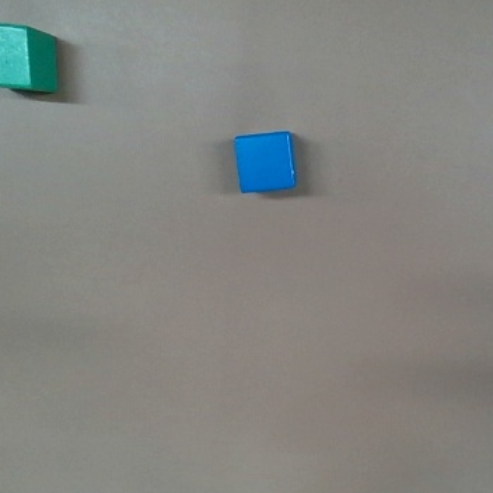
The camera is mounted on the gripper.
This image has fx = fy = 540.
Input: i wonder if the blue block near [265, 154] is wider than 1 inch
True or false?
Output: True
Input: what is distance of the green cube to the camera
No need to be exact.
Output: 18 inches
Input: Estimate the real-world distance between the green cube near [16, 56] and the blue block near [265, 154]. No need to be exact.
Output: 9 inches
